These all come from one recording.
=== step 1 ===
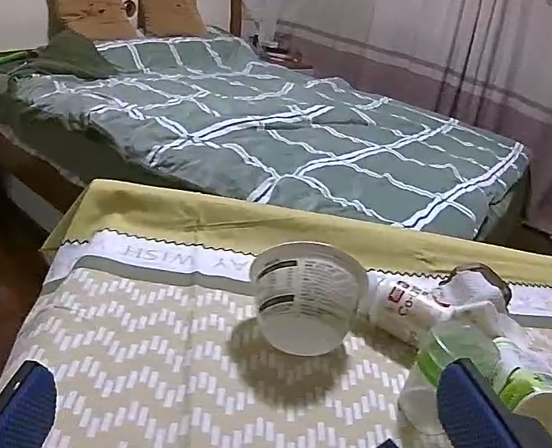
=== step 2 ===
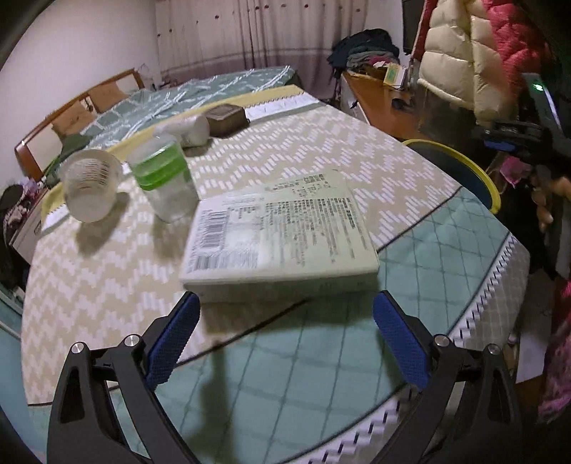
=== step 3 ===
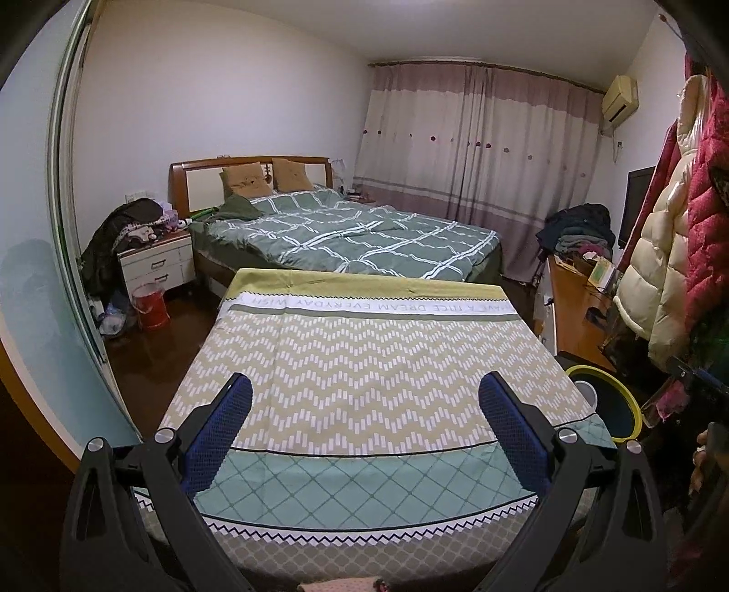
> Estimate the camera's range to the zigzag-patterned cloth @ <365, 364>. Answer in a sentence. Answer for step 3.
The depth is 15.6in.
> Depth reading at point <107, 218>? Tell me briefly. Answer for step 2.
Somewhere near 8.2in.
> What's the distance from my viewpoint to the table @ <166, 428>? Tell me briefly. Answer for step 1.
Somewhere near 11.3in.
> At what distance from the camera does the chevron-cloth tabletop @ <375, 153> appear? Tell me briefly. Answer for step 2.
Roughly 9.9in from the viewpoint.
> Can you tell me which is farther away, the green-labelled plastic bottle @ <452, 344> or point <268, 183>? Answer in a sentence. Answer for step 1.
That would be point <268, 183>.
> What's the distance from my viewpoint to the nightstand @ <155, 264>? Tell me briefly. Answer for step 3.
62.2in or so.
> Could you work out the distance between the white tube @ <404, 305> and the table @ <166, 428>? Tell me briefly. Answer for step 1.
Somewhere around 8.7in.
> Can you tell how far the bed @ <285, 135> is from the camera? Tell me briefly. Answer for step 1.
Roughly 58.8in from the viewpoint.
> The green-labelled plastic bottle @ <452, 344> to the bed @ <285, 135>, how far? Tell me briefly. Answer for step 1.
Around 48.7in, point to point.
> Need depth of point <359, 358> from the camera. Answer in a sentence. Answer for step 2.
Its depth is about 4.4in.
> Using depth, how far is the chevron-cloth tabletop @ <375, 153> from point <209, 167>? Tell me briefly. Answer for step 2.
roughly 8.3in
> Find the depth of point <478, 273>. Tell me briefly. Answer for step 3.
Around 58.3in.
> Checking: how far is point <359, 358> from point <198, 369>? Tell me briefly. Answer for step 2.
Estimated: 3.9in.
